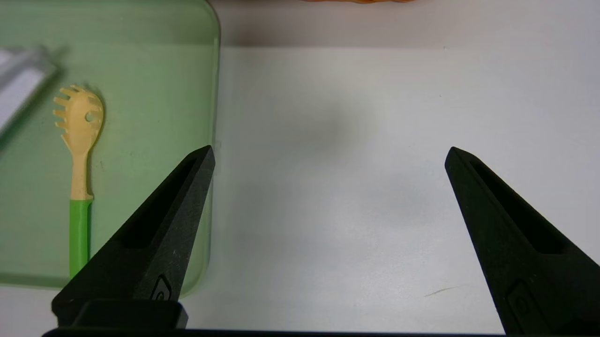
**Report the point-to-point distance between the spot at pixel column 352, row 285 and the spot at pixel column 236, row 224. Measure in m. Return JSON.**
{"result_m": 0.115}

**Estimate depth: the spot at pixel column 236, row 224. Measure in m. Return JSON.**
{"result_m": 0.271}

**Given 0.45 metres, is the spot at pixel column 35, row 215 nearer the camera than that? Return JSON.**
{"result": true}

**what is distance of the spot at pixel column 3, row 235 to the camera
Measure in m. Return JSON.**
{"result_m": 0.283}

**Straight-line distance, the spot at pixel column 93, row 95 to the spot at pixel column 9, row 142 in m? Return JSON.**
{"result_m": 0.098}

